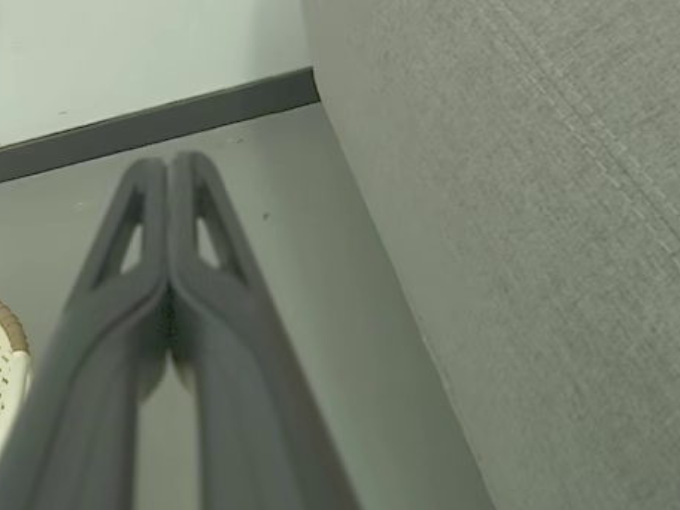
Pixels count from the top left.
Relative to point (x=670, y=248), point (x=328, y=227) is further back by 42.1 centimeters.
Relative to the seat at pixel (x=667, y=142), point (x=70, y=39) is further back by 35.1 centimeters.
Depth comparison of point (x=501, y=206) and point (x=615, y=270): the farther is point (x=501, y=206).
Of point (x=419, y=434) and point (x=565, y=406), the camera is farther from point (x=419, y=434).
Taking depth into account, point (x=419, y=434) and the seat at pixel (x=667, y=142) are 35.1 centimeters apart.
